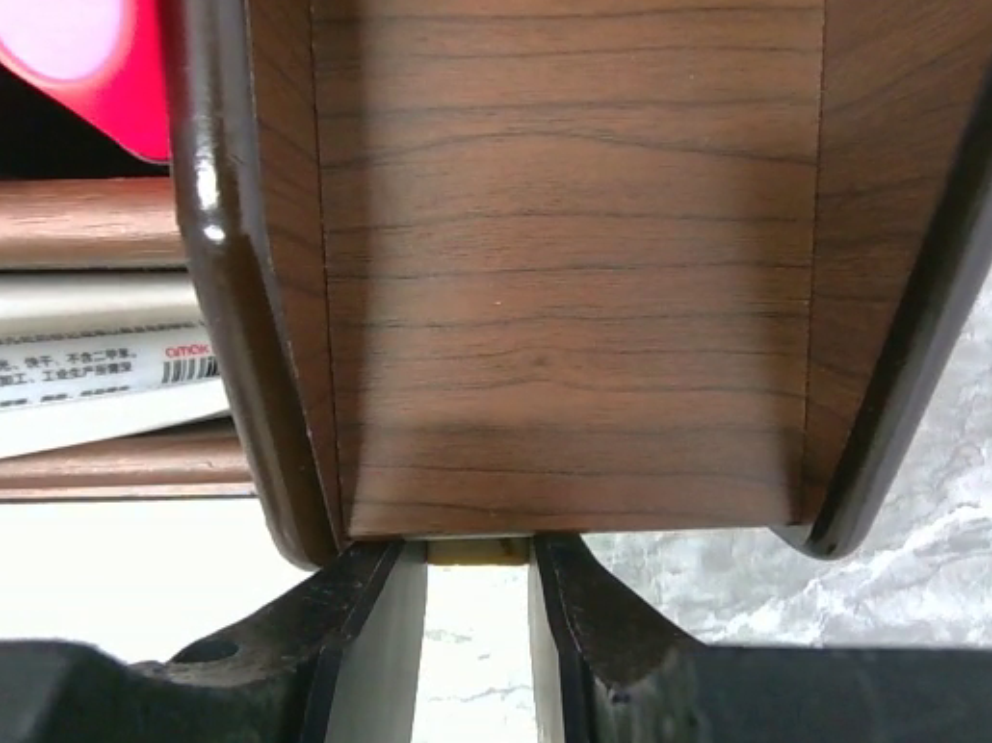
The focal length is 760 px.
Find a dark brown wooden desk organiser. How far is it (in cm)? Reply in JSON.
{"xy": [555, 251], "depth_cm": 11.0}
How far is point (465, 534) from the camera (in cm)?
11.6
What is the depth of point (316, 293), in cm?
10.2
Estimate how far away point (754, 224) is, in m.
0.110
